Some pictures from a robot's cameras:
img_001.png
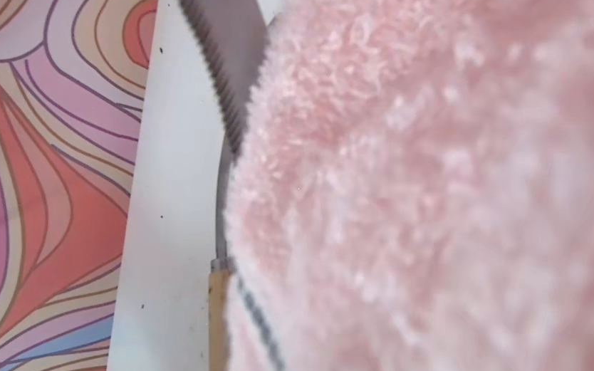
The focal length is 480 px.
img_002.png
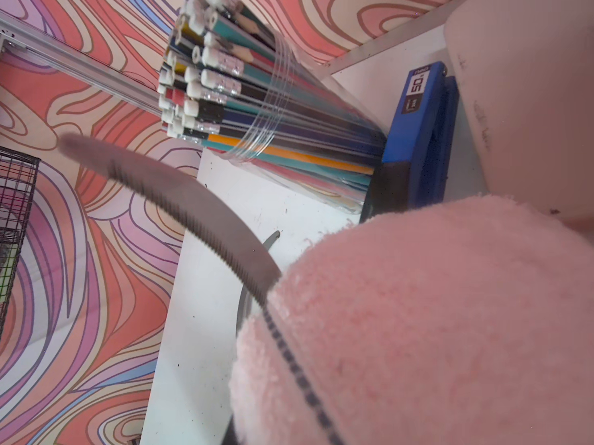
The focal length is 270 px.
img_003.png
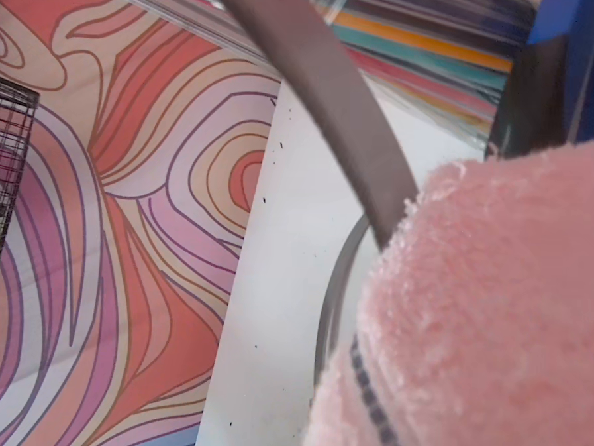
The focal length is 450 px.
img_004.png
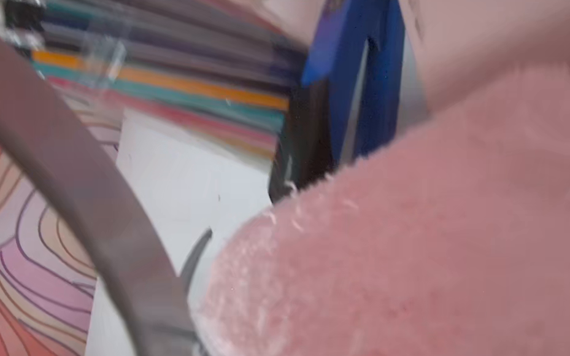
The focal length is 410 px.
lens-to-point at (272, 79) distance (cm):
23.8
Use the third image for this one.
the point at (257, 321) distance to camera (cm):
55.2
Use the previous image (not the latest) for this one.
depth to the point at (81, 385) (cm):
66.2
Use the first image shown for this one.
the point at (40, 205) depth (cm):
63.9
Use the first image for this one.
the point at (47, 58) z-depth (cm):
61.5
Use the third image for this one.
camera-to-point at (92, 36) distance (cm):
64.8
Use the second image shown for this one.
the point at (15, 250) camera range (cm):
36.2
